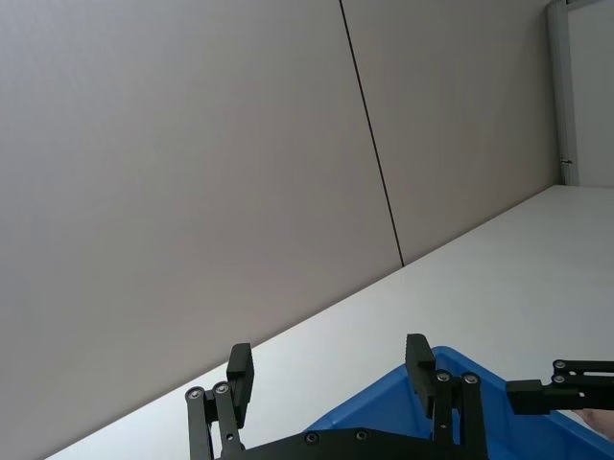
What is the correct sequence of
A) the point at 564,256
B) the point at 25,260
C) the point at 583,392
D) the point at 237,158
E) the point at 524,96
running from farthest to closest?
the point at 524,96, the point at 564,256, the point at 237,158, the point at 25,260, the point at 583,392

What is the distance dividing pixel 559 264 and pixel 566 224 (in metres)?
0.14

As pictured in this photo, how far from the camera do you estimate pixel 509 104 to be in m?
0.71

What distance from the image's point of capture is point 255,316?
55.6cm

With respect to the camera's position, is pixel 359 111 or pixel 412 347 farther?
pixel 359 111

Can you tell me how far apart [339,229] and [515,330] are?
10.82 inches

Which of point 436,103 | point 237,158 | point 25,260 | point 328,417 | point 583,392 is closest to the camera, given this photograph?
point 583,392

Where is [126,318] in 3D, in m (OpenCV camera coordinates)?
(-0.231, 0.119, 0.475)

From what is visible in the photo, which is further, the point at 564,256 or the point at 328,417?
the point at 564,256

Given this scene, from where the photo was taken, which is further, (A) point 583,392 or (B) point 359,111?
(B) point 359,111

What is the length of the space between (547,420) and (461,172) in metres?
0.51

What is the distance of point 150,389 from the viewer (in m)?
0.50

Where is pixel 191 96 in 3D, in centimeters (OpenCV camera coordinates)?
(-14.7, -16.1, 47.3)

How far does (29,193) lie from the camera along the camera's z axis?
0.41 meters

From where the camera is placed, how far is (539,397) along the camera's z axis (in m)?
0.20

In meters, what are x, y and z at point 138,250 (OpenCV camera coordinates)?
(-0.212, 0.033, 0.471)

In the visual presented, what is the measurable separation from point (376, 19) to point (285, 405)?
54.7 centimetres

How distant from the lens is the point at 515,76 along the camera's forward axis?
699 millimetres

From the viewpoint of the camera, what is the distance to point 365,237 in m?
0.62

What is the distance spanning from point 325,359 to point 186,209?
0.26 meters

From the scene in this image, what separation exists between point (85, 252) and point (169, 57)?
0.837 feet

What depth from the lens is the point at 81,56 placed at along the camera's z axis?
41.7 centimetres

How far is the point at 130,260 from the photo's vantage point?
0.47 metres
